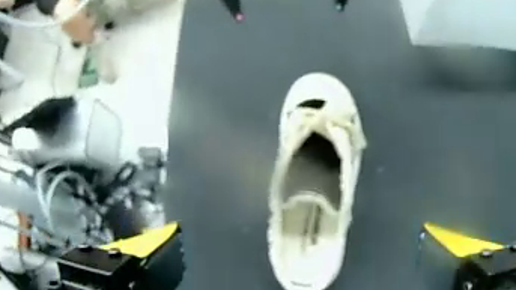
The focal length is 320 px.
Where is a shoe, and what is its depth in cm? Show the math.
Location: (310, 187)
Opposite edges: (271, 179), (353, 192)
Size in the image = √((353 − 271)² + (192 − 179)²) = 83 px
Actual size ≈ 8.1 cm
Depth = focal length × actual size ÷ size in the image = 320 × 8.1 ÷ 83 = 31.2 cm
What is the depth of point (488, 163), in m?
0.398
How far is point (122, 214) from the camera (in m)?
0.959
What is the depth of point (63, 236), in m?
0.736
